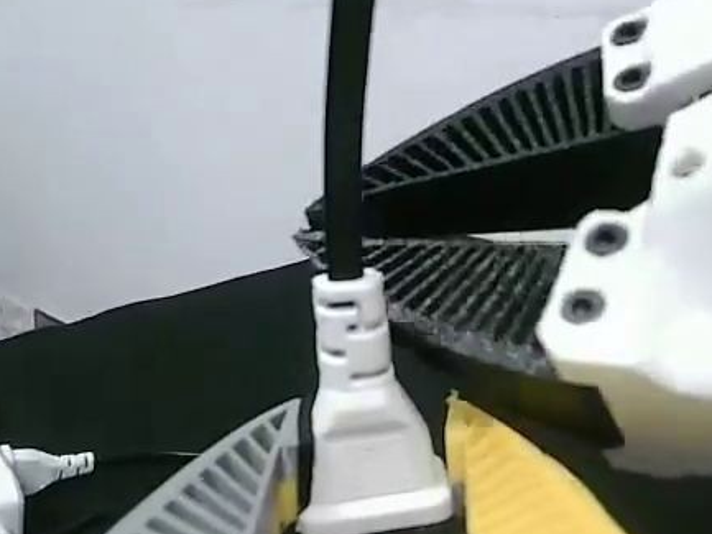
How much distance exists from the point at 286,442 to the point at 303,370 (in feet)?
1.119

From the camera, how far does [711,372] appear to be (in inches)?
3.26

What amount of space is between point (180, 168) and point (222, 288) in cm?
41.1

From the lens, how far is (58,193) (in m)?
1.103

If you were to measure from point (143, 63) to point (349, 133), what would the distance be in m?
0.890

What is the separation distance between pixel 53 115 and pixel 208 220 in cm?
29.7

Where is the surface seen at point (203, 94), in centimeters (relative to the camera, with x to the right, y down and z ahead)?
(-18.0, -20.3, 89.0)

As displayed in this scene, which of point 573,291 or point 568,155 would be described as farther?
point 568,155

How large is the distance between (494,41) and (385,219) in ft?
1.838

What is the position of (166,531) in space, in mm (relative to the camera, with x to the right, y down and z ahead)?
(-23, 33, 92)

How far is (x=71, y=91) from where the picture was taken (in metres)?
1.017

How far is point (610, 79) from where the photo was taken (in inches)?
4.37

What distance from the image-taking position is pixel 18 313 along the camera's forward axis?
4.072ft

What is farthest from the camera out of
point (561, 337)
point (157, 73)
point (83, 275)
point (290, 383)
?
point (83, 275)

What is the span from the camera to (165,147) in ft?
3.124

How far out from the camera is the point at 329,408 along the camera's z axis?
0.370 ft

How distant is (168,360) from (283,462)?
0.361 m

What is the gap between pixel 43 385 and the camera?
424mm

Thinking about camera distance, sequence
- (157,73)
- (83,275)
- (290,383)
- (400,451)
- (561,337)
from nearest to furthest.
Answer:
(561,337)
(400,451)
(290,383)
(157,73)
(83,275)

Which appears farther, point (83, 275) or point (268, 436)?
point (83, 275)

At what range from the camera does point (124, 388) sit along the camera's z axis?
1.387 feet

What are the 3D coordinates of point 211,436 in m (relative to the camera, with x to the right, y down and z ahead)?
(-0.073, 0.086, 0.377)

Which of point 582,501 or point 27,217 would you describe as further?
point 27,217
